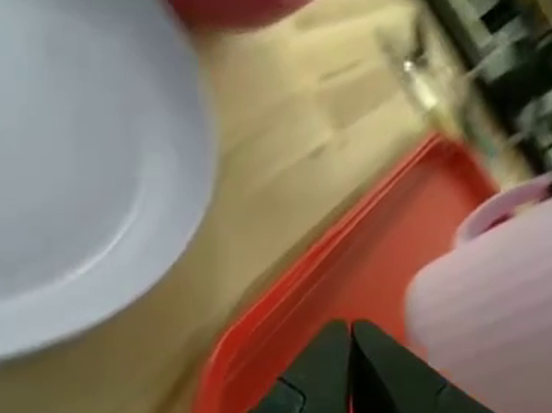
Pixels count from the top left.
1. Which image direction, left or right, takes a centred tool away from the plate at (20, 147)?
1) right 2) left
1
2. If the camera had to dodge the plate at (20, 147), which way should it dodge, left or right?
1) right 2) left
1
